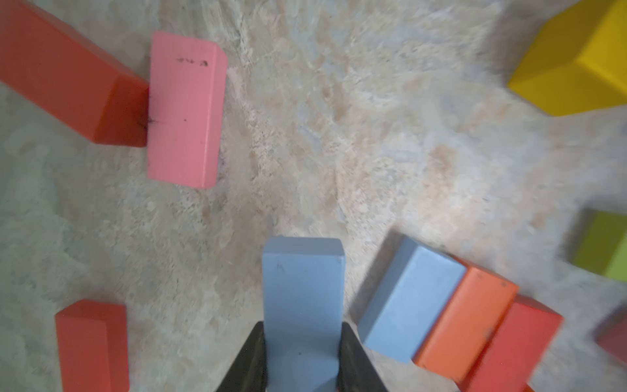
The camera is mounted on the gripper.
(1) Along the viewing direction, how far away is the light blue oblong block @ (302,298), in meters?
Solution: Close to 0.074 meters.
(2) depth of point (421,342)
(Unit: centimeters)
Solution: I'd estimate 11.6 centimeters.
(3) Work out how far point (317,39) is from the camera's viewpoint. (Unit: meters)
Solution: 0.101 meters.
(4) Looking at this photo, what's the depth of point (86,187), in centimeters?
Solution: Point (86,187) sits about 11.6 centimeters away.
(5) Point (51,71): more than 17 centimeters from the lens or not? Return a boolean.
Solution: false
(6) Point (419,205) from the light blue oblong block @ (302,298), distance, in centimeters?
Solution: Around 8.0 centimeters, point to point.
